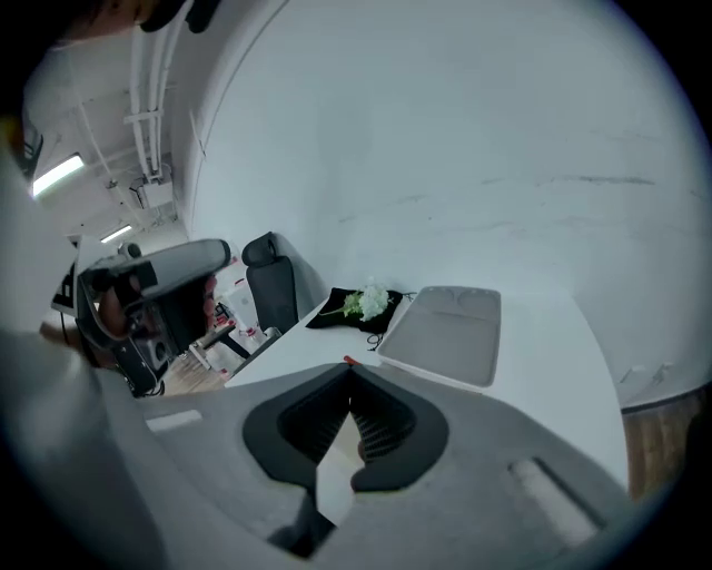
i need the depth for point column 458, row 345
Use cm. around 25.1 cm
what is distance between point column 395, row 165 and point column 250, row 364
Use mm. around 772 mm
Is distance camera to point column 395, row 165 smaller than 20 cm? no
